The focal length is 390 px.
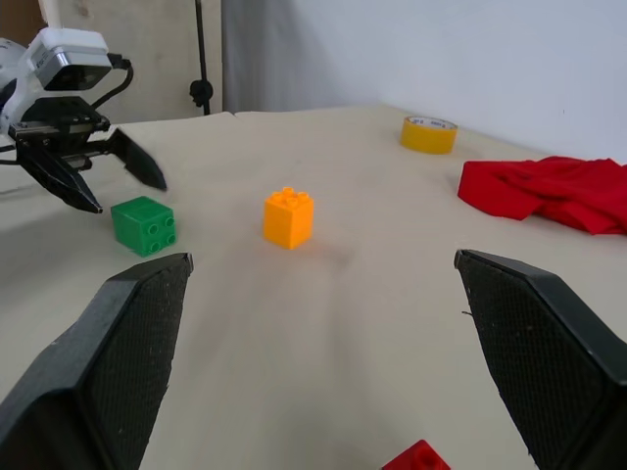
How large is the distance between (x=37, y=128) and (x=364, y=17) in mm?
816

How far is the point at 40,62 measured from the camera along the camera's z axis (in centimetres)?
27.2

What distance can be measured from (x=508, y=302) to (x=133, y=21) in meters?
1.189

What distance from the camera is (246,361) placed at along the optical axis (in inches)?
8.67

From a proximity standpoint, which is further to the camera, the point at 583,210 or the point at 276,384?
the point at 583,210

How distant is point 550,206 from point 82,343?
46.5cm

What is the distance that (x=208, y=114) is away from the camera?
109.5cm

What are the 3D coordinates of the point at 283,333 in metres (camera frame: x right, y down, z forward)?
(-0.015, 0.063, 0.242)

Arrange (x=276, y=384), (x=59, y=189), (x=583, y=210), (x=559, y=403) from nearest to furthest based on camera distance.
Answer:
1. (x=559, y=403)
2. (x=276, y=384)
3. (x=59, y=189)
4. (x=583, y=210)

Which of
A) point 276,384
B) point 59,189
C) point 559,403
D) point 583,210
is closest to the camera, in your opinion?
point 559,403

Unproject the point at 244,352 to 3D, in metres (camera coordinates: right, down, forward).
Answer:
(-0.037, 0.070, 0.227)

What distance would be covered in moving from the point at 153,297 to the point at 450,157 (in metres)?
0.599

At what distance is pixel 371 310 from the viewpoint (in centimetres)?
26.7

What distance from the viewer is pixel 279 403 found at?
19.8 centimetres

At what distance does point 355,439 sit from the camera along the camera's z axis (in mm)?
183

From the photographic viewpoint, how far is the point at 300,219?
326mm

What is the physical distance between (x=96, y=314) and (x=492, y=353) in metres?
0.080

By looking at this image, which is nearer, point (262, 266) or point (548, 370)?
point (548, 370)

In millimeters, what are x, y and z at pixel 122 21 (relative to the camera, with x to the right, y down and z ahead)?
(-474, -540, 990)

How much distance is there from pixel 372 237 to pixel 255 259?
0.113 meters

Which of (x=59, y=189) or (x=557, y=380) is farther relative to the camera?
(x=59, y=189)

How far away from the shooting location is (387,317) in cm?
26.2

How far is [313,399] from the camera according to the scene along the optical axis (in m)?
0.202
